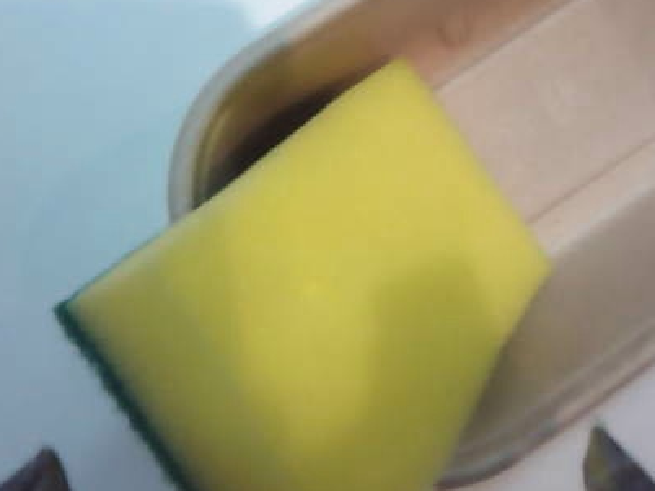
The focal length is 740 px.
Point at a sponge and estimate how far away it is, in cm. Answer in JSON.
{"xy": [300, 343], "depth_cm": 13.9}
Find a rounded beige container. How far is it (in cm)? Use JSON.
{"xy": [654, 28], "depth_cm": 22.8}
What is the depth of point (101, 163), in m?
0.205
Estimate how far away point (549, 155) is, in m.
0.225
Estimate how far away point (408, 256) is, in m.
0.164
